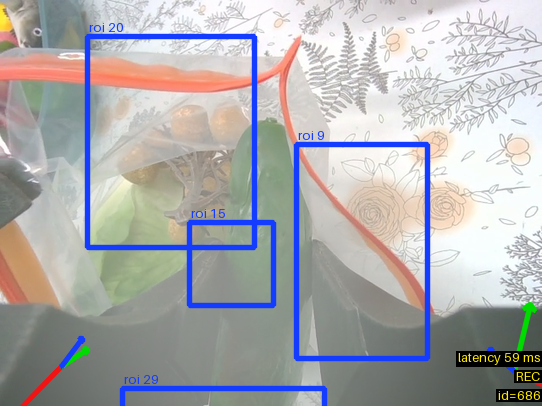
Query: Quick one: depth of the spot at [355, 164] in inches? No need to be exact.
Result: 9 inches
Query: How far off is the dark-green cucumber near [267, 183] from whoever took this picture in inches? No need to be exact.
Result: 5 inches
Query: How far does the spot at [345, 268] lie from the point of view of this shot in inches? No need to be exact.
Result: 4 inches
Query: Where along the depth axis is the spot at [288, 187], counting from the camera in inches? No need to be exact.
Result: 5 inches
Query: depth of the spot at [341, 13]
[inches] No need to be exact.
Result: 10 inches
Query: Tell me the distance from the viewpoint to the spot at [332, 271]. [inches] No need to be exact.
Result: 4 inches
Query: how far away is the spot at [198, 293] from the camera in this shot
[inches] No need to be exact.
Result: 4 inches
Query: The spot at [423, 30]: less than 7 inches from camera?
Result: no
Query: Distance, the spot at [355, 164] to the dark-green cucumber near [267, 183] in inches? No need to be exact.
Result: 5 inches
